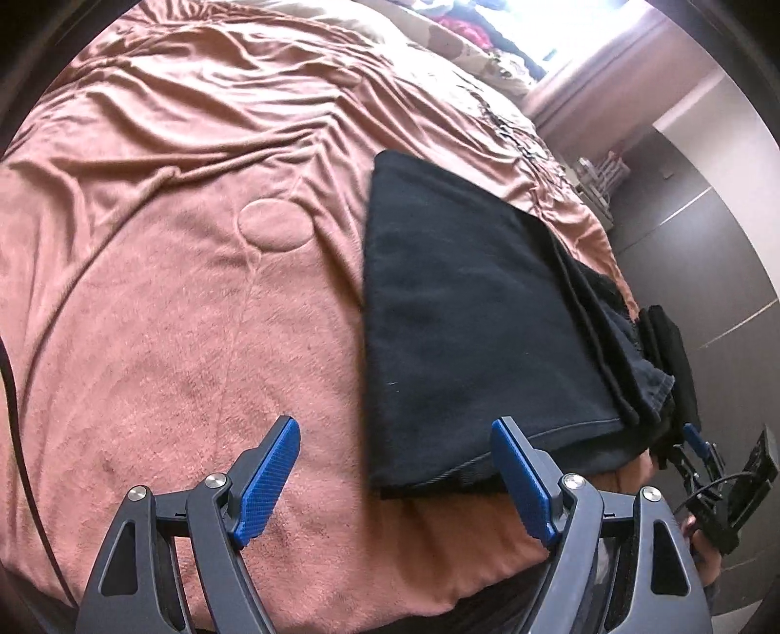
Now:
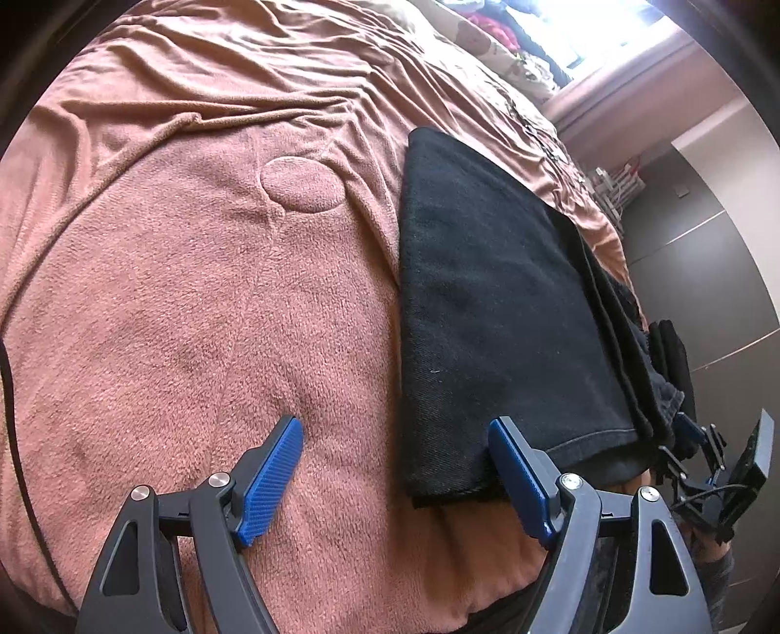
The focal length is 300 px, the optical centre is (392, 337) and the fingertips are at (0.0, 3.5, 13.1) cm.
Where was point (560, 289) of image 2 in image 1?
[531, 292]
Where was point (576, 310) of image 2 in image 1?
[549, 310]
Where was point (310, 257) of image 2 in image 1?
[285, 292]
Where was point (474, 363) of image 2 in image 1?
[432, 373]
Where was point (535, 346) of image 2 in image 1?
[499, 350]
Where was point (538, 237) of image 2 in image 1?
[507, 243]
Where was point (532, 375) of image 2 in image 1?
[495, 378]
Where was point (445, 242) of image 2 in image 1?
[407, 264]
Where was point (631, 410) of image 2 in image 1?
[614, 400]
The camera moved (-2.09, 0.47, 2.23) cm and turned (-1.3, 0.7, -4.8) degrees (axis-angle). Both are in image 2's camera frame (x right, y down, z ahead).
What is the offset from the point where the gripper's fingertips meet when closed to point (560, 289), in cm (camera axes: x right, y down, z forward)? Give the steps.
Match in image 1: (531, 292)
Lens distortion: too large to triangulate
Depth by eye ~ 23.6 cm
Right of the camera ~ 15.1 cm
Down from the camera ~ -4.2 cm
Offset = (right, down, depth) - fingertips = (15.1, -4.2, 23.6) - (0.0, 3.5, 13.1) = (15.1, -7.7, 10.5) cm
Between the fingers? no
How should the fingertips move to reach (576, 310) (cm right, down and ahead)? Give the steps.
Match in image 1: (549, 310)
Lens distortion: too large to triangulate
Depth by eye ~ 23.8 cm
Right of the camera ~ 17.0 cm
Down from the camera ~ -2.4 cm
Offset = (right, down, depth) - fingertips = (17.0, -2.4, 23.8) - (0.0, 3.5, 13.1) = (17.0, -5.9, 10.7) cm
Between the fingers? no
